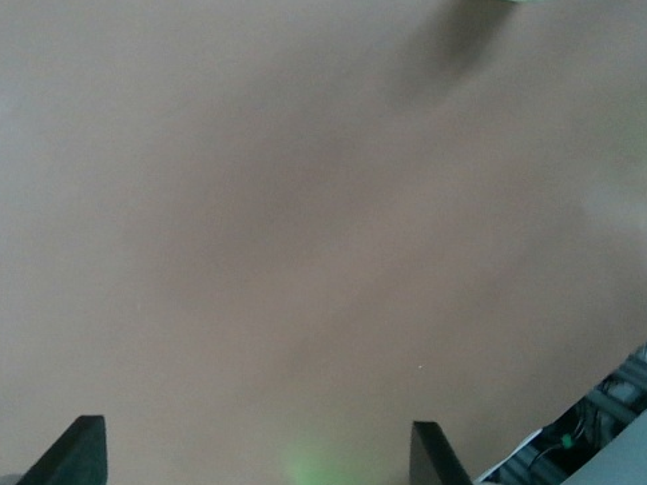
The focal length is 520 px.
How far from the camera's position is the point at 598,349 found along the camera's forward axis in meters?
0.871

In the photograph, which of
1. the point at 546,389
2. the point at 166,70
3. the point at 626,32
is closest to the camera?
the point at 166,70

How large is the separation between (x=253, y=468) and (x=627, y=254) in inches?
25.41

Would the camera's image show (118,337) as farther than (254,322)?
No

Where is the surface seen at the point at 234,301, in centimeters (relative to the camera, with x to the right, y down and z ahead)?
(-9.9, 6.5, 57.0)

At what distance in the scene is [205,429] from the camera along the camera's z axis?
1.984 ft

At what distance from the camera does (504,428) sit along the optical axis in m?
0.835

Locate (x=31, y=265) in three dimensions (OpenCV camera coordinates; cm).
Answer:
(-27.6, 2.1, 47.0)

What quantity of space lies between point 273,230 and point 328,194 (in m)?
0.073

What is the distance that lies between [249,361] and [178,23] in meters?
0.368

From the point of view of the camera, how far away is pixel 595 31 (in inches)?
26.20

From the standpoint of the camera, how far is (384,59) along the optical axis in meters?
0.557

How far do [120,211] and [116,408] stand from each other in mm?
222

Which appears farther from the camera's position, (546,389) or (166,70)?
(546,389)

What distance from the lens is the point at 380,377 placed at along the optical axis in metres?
0.694

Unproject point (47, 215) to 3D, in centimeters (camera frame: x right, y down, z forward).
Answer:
(-25.6, -2.5, 46.4)

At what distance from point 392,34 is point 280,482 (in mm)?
569

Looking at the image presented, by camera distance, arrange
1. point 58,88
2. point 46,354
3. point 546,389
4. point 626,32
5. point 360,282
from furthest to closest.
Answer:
1. point 546,389
2. point 626,32
3. point 360,282
4. point 46,354
5. point 58,88

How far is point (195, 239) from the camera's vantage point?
1.741 feet

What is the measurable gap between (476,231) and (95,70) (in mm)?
485

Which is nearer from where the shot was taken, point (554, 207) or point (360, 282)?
point (360, 282)

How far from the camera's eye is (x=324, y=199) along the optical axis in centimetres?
57.8

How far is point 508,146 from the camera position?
2.177ft
